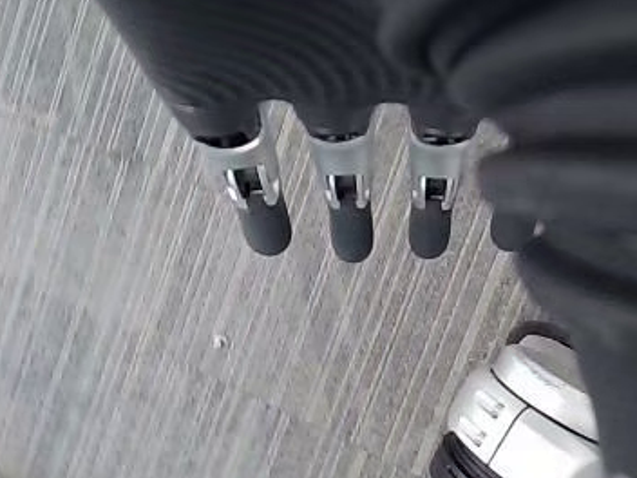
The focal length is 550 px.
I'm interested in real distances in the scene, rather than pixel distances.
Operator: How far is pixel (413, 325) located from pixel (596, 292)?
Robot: approx. 50.2 cm
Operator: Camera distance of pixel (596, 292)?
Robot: approx. 7.8 cm
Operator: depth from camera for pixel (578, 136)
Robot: approx. 6.6 cm
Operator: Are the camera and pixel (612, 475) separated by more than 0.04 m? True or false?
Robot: true
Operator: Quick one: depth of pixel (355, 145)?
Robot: approx. 13.5 cm
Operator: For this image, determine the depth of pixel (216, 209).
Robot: approx. 66.9 cm
